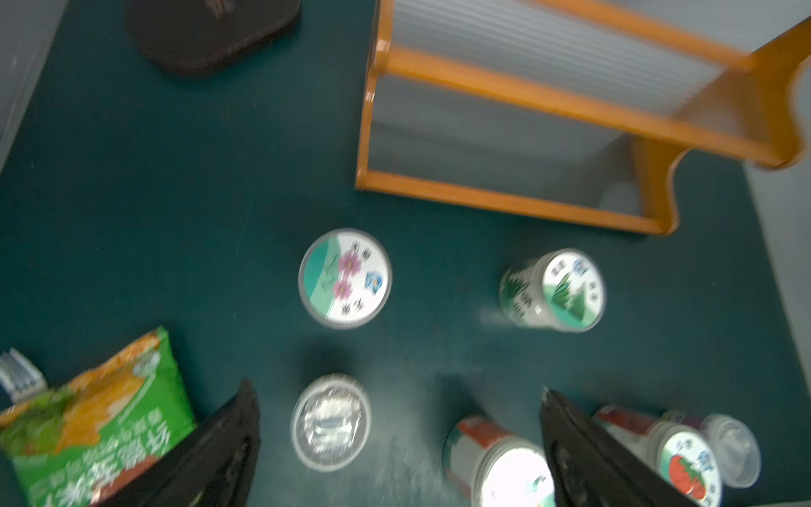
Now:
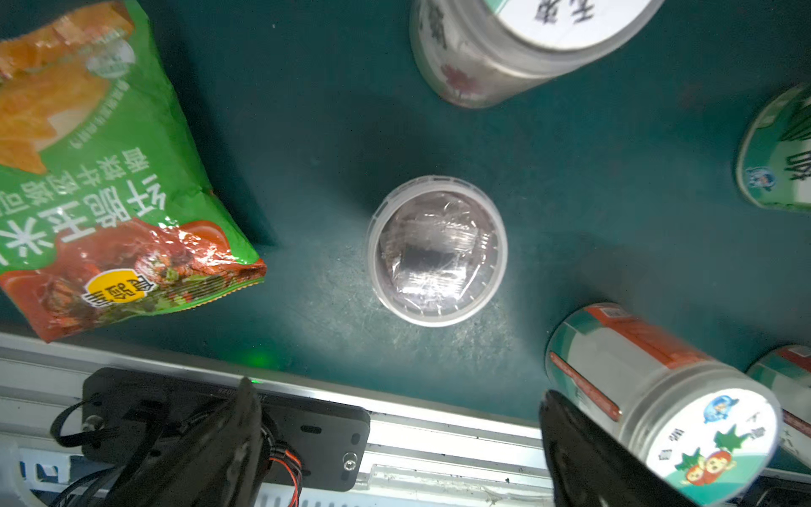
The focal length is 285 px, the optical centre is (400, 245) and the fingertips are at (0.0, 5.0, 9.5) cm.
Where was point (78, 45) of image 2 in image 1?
[128, 361]
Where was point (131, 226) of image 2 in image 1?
[145, 462]
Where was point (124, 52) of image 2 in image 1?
[155, 356]
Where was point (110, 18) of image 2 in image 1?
[148, 340]
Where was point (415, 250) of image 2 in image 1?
[320, 422]
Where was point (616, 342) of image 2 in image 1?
[467, 443]
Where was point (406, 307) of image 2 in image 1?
[321, 461]
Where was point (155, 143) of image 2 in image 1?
[166, 402]
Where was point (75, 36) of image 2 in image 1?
[127, 356]
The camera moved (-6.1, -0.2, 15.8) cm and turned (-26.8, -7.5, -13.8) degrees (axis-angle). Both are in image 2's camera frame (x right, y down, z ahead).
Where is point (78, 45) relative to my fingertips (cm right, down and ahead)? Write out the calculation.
Match in image 1: (128, 361)
Lens distortion: small, but non-square pixels can throw off triangulation
Estimated depth ≈ 13.0 cm
Right of the camera ≈ -14.8 cm
Down from the camera ≈ -8.6 cm
Offset = (right, down, depth) - fingertips = (-14.8, -8.6, 13.0) - (0.0, 5.0, 9.5) = (-14.8, -13.6, 3.5) cm
Is that point where the fingertips would close? no
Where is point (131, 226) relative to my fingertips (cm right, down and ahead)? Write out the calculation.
Match in image 1: (145, 462)
Lens distortion: small
Without the rotation = (145, 462) rotated by (26.8, 7.5, 13.8) degrees = (217, 244)
Parallax in x = 217 - 131 = 86 px
Pixels from centre = 217 - 400 = -183 px
Depth = (focal length × move right - pixels from centre × move ahead) / parallax = (285 × (-6.1) - (-183) × 15.8) / 86 = (-1738.5 - (-2891.4)) / 86 = 1152.9 / 86 = 13.4 cm
Right of the camera = (x - centre x) × depth / focal length = (131 - 400) × 13.4 / 285 = -12.6 cm
Down from the camera = (y - centre y) × depth / focal length = (226 - 245) × 13.4 / 285 = -0.9 cm
Offset = (right, down, depth) - fingertips = (-12.6, -0.9, 13.4) - (0.0, 5.0, 9.5) = (-12.6, -5.9, 3.9) cm
Is that point where the fingertips would close? no
